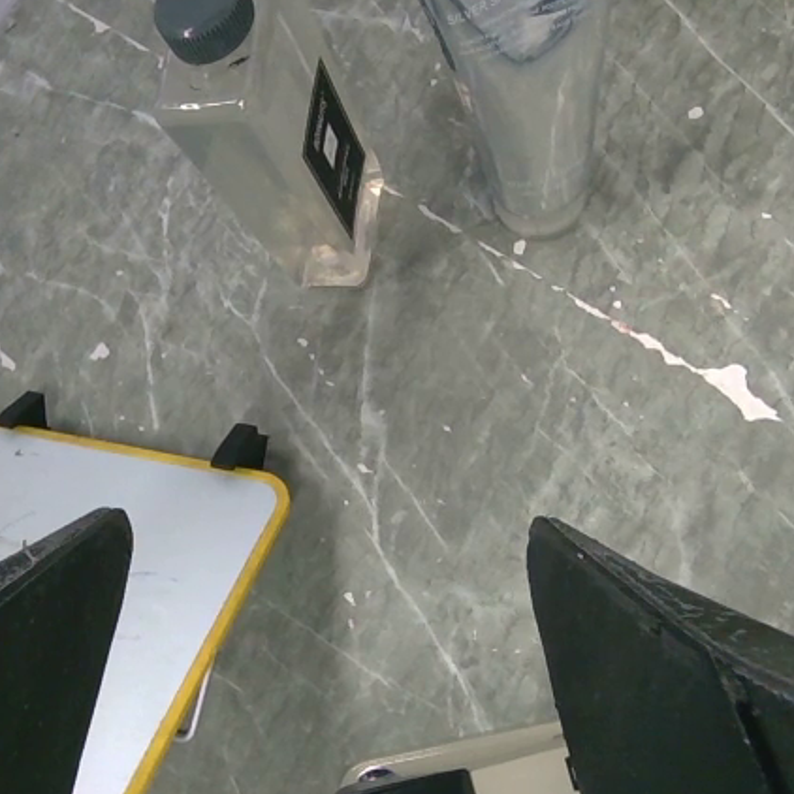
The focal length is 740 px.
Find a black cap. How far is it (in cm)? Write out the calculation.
Location: (204, 19)
Edge pixels: (157, 24), (251, 24)
Size in pixels = 251 − 157 = 94 px
Physical size ≈ 3.4 cm
Depth = focal length × physical size / size in pixels = 740 × 3.4 / 94 = 26.8 cm
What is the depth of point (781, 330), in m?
0.345
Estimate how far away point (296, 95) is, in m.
0.300
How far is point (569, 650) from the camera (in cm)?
12.3
